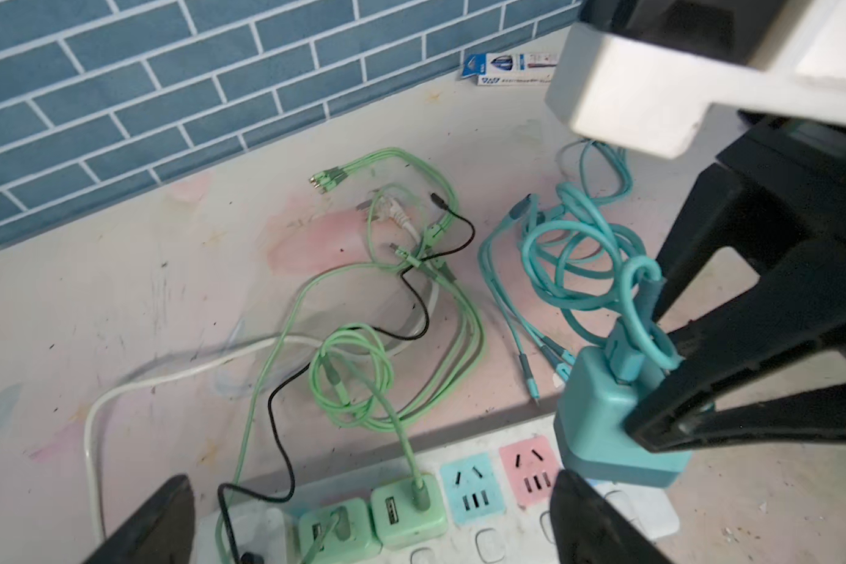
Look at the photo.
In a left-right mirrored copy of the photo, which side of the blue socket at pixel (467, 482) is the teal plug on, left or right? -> left
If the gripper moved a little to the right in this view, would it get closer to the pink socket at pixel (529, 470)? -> yes
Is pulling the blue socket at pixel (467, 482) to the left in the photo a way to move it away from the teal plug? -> yes
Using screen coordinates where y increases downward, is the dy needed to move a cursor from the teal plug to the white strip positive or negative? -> positive
